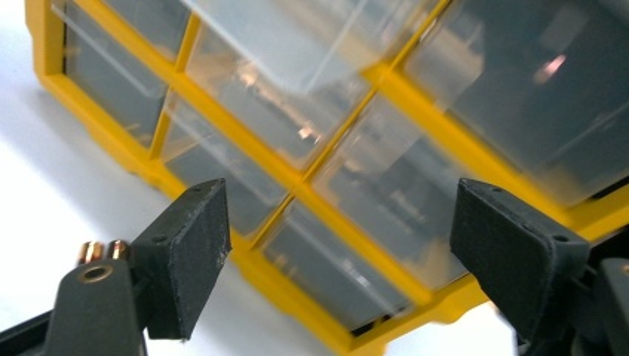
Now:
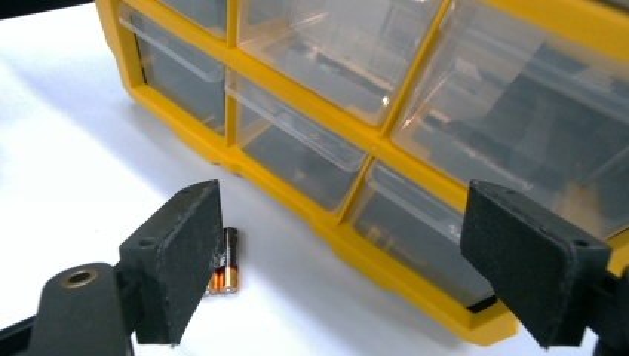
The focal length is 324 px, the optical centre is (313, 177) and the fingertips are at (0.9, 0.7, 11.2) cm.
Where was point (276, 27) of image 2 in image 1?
[222, 61]
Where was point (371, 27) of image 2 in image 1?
[309, 88]
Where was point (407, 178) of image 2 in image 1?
[318, 219]
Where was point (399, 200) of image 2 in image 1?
[309, 237]
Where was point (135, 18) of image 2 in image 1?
[70, 9]
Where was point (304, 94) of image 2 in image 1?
[241, 129]
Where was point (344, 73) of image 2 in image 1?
[280, 118]
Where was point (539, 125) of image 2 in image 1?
[418, 189]
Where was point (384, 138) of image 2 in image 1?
[306, 183]
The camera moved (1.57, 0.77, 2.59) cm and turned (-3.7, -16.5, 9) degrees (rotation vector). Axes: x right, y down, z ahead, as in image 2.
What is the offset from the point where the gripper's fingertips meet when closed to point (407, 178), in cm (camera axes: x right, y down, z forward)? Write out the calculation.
Same point in image 1: (318, 219)
Lens distortion: small
Without the rotation = (318, 219) rotated by (3.7, 16.5, -9) degrees = (419, 190)
Parallax in x = 419 − 407 = 12 px
Pixels from centre = 419 − 313 = 106 px
Depth = (focal length × move right − pixels from centre × move ahead) ÷ parallax = (324 × 1.57 − 106 × 2.59) ÷ 12 = (508.68 − 274.54) ÷ 12 = 234.14 ÷ 12 = 19.5 cm
Right of the camera = (x − centre x) × depth ÷ focal length = (407 − 313) × 19.5 ÷ 324 = 5.7 cm
Down from the camera = (y − centre y) × depth ÷ focal length = (178 − 177) × 19.5 ÷ 324 = 0.1 cm
From the fingertips = (right, down, depth) − fingertips = (5.7, 0.1, 19.5) − (0.9, 0.7, 11.2) = (4.8, -0.6, 8.3) cm
Would the fingertips close on that exact spot? no
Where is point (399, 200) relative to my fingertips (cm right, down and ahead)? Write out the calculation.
Same point in image 1: (309, 237)
Lens distortion: small
Without the rotation = (309, 237) rotated by (3.7, 16.5, -9) degrees = (412, 210)
Parallax in x = 412 − 399 = 13 px
Pixels from centre = 412 − 313 = 99 px
Depth = (focal length × move right − pixels from centre × move ahead) ÷ parallax = (324 × 1.57 − 99 × 2.59) ÷ 13 = (508.68 − 256.41) ÷ 13 = 252.27 ÷ 13 = 19.4 cm
Right of the camera = (x − centre x) × depth ÷ focal length = (399 − 313) × 19.4 ÷ 324 = 5.1 cm
Down from the camera = (y − centre y) × depth ÷ focal length = (200 − 177) × 19.4 ÷ 324 = 1.4 cm
From the fingertips = (right, down, depth) − fingertips = (5.1, 1.4, 19.4) − (0.9, 0.7, 11.2) = (4.2, 0.7, 8.2) cm
Would the fingertips close on that exact spot? no
